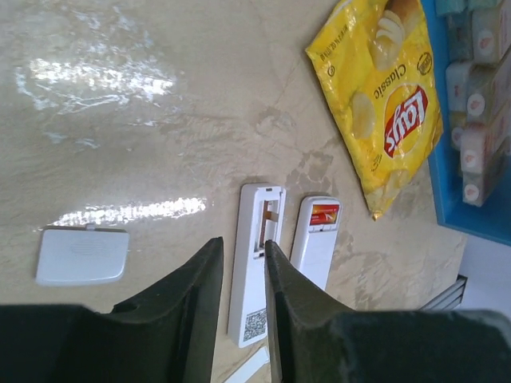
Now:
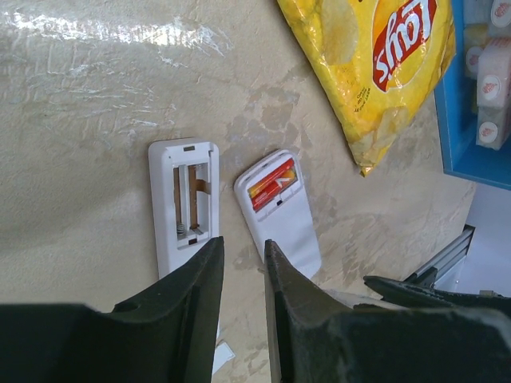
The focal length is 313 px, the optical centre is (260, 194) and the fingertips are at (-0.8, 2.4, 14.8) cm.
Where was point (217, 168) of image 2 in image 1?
[283, 204]
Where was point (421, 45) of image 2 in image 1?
[418, 127]
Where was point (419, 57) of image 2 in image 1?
[416, 135]
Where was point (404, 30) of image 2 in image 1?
[406, 116]
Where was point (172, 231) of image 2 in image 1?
[252, 245]
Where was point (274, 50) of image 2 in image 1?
[320, 128]
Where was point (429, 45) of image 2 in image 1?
[423, 127]
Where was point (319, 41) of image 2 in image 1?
[351, 123]
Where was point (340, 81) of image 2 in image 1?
[362, 150]
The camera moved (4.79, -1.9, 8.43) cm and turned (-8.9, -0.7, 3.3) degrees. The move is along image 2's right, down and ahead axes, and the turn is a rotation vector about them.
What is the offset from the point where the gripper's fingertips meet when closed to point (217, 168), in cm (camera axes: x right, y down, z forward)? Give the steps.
Match in image 1: (283, 204)
Lens distortion: small
Corrected for the turn = (283, 204) rotated by (8.9, 0.7, -3.3) degrees = (286, 154)
Shift in x = 286 - 217 = 69 px
Pixels from centre = 286 - 260 = 26 px
Depth = (focal length * move right - pixels from centre * move ahead) / shift = (313 * 4.79 - 26 * 8.43) / 69 = (1499.27 - 219.18) / 69 = 1280.09 / 69 = 18.6 cm
Right of the camera = (x - centre x) * depth / focal length = (217 - 260) * 18.6 / 313 = -2.6 cm
Down from the camera = (y - centre y) * depth / focal length = (168 - 194) * 18.6 / 313 = -1.5 cm
From the fingertips = (right, down, depth) - fingertips = (-2.6, -1.5, 18.6) - (-0.8, 2.4, 14.8) = (-1.8, -3.9, 3.8) cm
Between the fingers? no
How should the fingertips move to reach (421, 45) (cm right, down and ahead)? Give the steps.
Match in image 1: (418, 127)
Lens distortion: small
Corrected for the turn = (418, 127) rotated by (8.9, 0.7, -3.3) degrees = (425, 64)
Shift in y = 64 - 45 = 19 px
Pixels from centre = 64 - 194 = -130 px
Depth = (focal length * move down - pixels from centre * move ahead) / shift = (313 * (-1.9) - (-130) * 8.43) / 19 = (-594.7 - (-1095.9)) / 19 = 501.2 / 19 = 26.4 cm
Right of the camera ≈ 13.8 cm
Down from the camera ≈ -12.7 cm
From the fingertips = (right, down, depth) - fingertips = (13.8, -12.7, 26.4) - (-0.8, 2.4, 14.8) = (14.6, -15.1, 11.6) cm
Between the fingers? no
